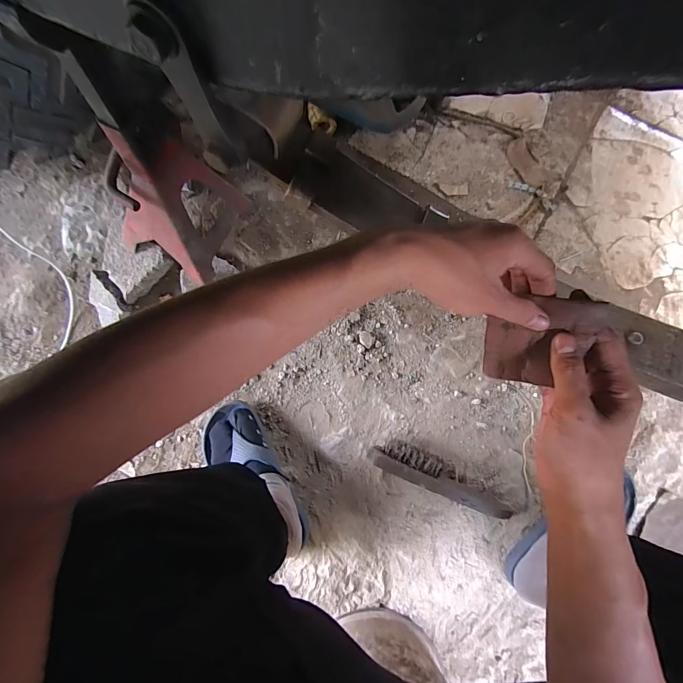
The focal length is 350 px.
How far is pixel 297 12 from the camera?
17.6cm

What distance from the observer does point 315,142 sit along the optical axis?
0.337 meters

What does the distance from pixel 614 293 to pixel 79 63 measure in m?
0.848

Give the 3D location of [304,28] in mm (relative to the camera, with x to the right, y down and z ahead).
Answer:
(-19, -161, 183)

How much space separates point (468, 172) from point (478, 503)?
1.972ft

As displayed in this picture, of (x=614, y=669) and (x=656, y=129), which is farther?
(x=656, y=129)

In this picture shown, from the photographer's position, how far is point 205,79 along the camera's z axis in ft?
0.785

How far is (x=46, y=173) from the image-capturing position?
67.8 cm

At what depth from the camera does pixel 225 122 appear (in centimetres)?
26.6

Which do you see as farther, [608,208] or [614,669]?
[608,208]

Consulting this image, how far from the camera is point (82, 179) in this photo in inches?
26.39

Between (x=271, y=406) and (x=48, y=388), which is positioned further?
(x=271, y=406)

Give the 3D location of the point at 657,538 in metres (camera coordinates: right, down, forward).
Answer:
(0.508, 0.317, 0.569)

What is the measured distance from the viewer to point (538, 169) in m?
0.691

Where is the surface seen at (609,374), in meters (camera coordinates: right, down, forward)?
(0.196, 0.024, 0.259)

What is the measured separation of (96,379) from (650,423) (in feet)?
2.539

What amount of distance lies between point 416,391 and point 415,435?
0.241 ft

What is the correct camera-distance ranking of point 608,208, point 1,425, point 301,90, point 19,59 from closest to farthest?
1. point 1,425
2. point 301,90
3. point 19,59
4. point 608,208

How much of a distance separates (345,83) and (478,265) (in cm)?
13.3

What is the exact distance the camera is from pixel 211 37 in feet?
0.701

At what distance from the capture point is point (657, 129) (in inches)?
29.36

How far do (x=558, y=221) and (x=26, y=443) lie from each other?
2.682 feet

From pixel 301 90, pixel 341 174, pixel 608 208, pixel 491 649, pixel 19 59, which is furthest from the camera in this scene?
pixel 608 208
